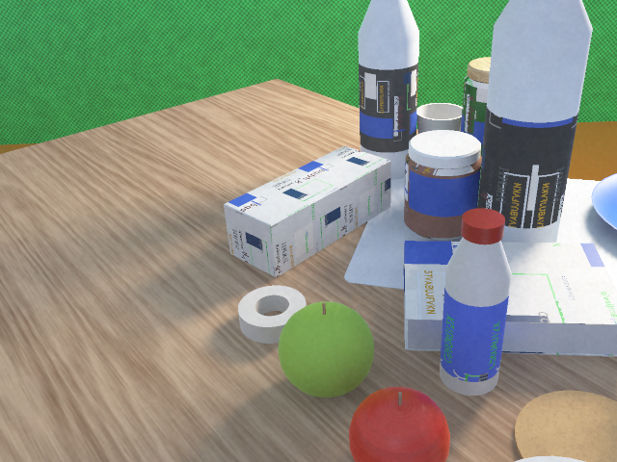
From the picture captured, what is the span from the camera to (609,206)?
72.1 cm

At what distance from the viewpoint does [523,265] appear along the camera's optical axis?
1.941ft

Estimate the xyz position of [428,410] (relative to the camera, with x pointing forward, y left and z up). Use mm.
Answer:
(414, -80, -119)

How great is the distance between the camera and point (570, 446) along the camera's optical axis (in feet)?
1.47

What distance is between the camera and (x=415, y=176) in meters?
0.68

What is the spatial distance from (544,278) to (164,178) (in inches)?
21.17

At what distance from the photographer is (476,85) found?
74.6cm

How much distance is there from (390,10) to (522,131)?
0.25 meters

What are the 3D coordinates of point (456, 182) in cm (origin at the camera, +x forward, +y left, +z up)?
(66.1, -15.7, 5.2)

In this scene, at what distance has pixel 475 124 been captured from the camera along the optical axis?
0.77 m

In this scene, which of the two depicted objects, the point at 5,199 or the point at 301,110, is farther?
the point at 301,110

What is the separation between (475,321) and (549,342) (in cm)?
10.8

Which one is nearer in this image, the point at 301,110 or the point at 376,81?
the point at 376,81

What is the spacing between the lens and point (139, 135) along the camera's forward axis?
3.401ft

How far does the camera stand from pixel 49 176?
36.04 inches

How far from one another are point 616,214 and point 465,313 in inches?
13.77
